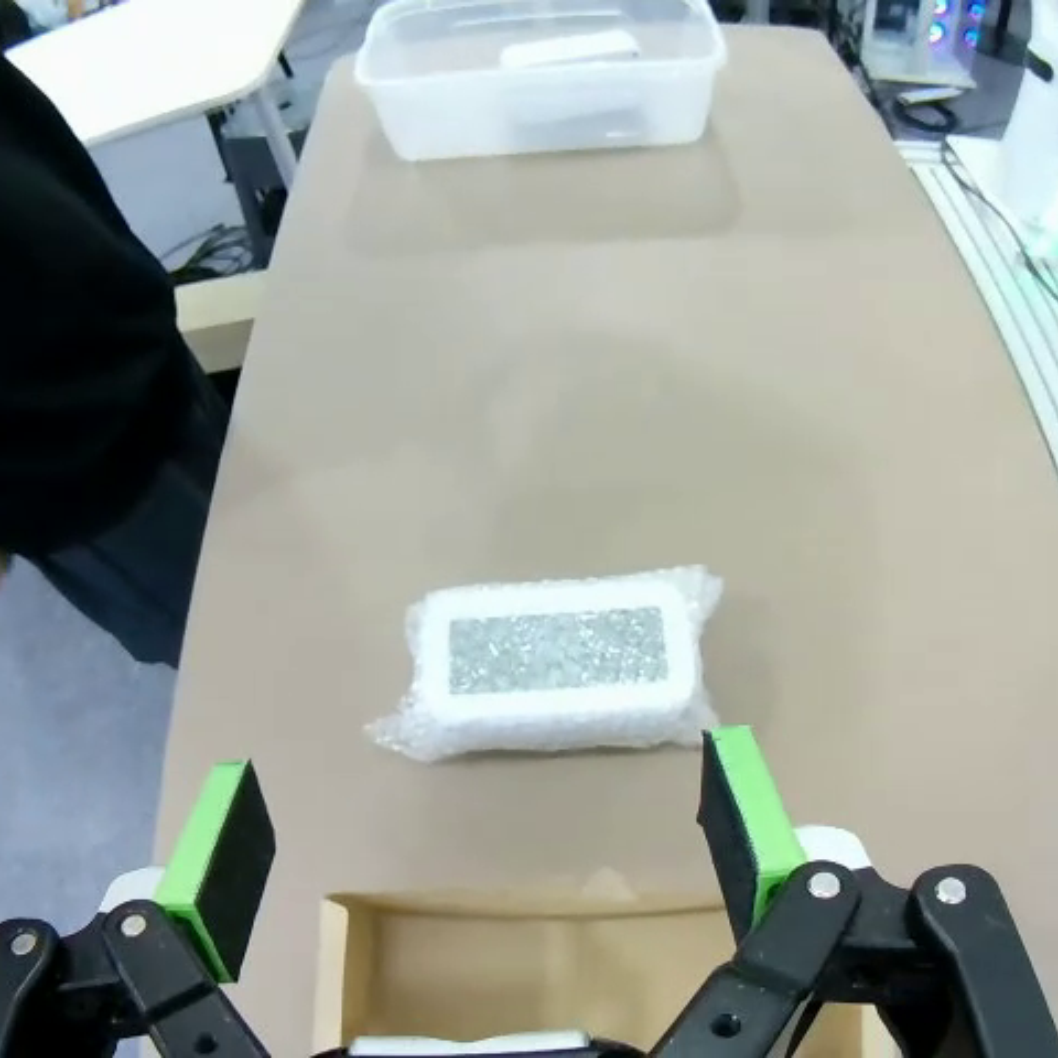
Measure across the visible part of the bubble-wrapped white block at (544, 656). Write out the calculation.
Actual size ~ 8.7 cm
Endpoints: (540, 583), (551, 750)
Size in the image = sqrt((551 - 540)**2 + (750 - 583)**2) = 167 px
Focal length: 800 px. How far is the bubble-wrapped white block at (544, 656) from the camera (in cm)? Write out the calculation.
Depth = focal length * actual size / size in the image = 800 * 8.7 / 167 = 41.7 cm
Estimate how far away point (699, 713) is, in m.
0.387
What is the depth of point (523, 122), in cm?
64.5
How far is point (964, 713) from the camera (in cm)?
39.7
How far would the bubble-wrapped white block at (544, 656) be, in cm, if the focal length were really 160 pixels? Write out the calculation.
Depth = focal length * actual size / size in the image = 160 * 8.7 / 167 = 8.3 cm
